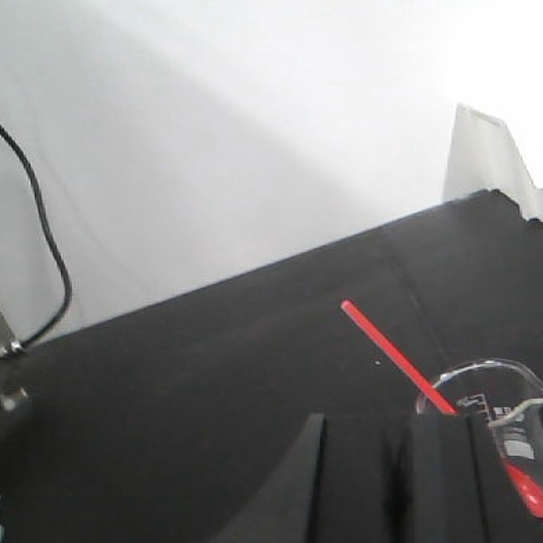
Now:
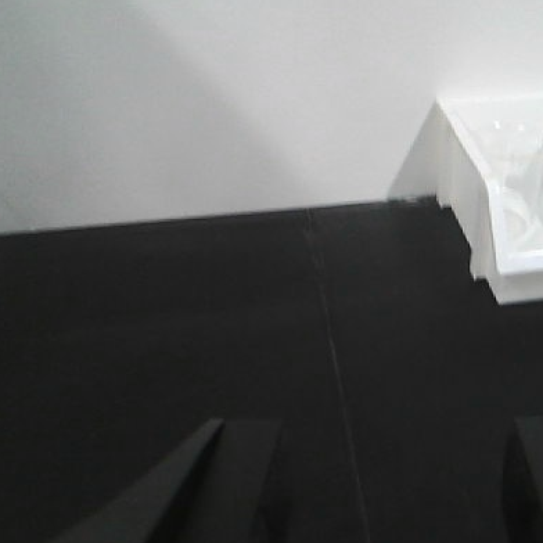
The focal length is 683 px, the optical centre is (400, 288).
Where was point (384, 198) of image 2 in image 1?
[440, 202]
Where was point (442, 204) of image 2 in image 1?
[490, 189]
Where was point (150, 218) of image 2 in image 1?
[249, 268]
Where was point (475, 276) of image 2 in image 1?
[527, 218]
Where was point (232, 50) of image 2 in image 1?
[283, 105]
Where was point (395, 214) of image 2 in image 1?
[451, 208]
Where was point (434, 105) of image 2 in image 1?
[458, 106]
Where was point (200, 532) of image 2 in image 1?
on the gripper
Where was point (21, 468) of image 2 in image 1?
[168, 424]
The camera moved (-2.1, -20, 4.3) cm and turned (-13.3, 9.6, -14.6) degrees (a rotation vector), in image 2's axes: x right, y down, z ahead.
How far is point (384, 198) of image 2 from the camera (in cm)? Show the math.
Match in image 1: (440, 202)
Lens distortion: small
With the camera's turn undone = (440, 202) rotated by (13.3, -9.6, 14.6) degrees = (368, 33)
Parallax in y = 33 − 198 = -165 px
Pixels from centre = 33 − 288 = -255 px
Depth = (focal length × move down − pixels from centre × move ahead) / parallax = (683 × (-20) − (-255) × 4.3) / (-165) = (-13660 − (-1096.5)) / (-165) = -12563.5 / (-165) = 76.1 cm
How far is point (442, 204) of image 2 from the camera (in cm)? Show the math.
Match in image 1: (490, 189)
Lens distortion: small
With the camera's turn undone = (490, 189) rotated by (13.3, -9.6, 14.6) degrees = (422, 35)
Parallax in y = 35 − 204 = -169 px
Pixels from centre = 35 − 288 = -253 px
Depth = (focal length × move down − pixels from centre × move ahead) / parallax = (683 × (-20) − (-253) × 4.3) / (-169) = (-13660 − (-1087.9)) / (-169) = -12572.1 / (-169) = 74.4 cm
